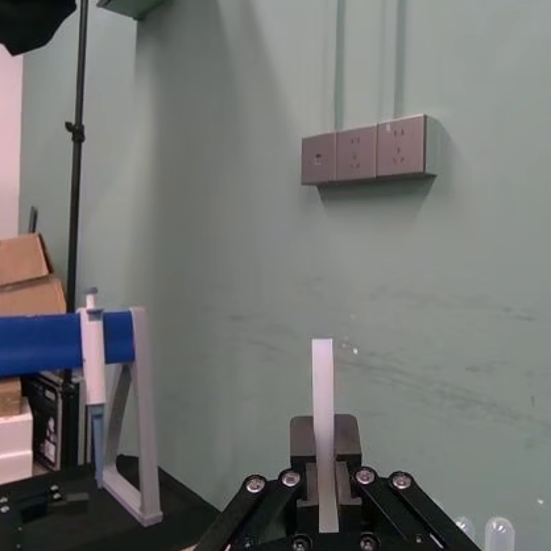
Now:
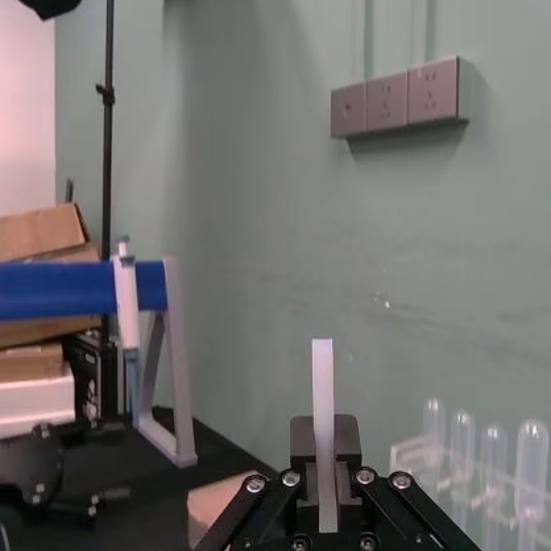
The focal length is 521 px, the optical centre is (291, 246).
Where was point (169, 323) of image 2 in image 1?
[136, 373]
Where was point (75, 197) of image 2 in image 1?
[39, 225]
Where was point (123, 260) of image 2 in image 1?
[90, 313]
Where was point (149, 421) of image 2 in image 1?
[113, 474]
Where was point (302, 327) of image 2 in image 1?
[272, 372]
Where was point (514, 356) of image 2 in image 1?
[479, 408]
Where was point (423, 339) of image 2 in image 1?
[391, 387]
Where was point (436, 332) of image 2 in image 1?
[404, 382]
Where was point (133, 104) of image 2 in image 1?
[102, 137]
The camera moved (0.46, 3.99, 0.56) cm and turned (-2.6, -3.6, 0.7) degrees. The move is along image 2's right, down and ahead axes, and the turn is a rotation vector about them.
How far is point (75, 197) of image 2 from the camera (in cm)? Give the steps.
Match in image 1: (39, 225)
Lens distortion: small
Without the rotation = (39, 225) rotated by (2.6, 3.6, -0.7) degrees = (77, 205)
Shift in y = 205 − 197 = 8 px, too small to triangulate
Depth by eye ≈ 224.8 cm
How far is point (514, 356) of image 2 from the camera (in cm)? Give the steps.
Match in image 1: (479, 408)
Lens distortion: small
Without the rotation = (479, 408) rotated by (2.6, 3.6, -0.7) degrees = (516, 384)
Shift in y = 384 − 356 = 28 px
Pixels from centre = 384 − 246 = 138 px
Depth = (focal length × move down − pixels from centre × move ahead) / shift = (521 × 3.99 − 138 × 0.56) / 28 = (2078.79 − 77.28) / 28 = 2001.51 / 28 = 71.5 cm
